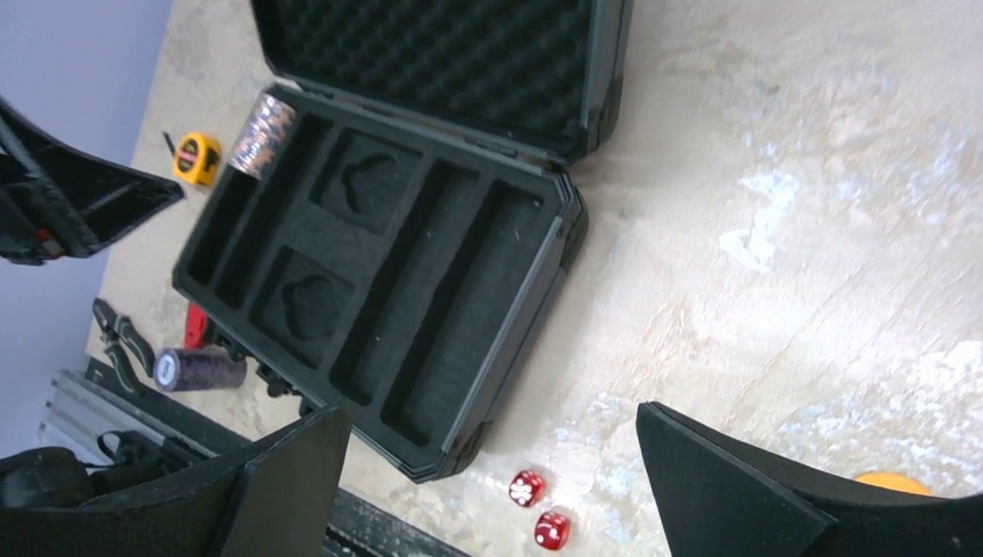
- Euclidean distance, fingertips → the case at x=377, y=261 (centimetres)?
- 23.7 centimetres.
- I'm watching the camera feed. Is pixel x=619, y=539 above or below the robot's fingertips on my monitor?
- Below.
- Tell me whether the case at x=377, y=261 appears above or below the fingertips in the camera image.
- Above.
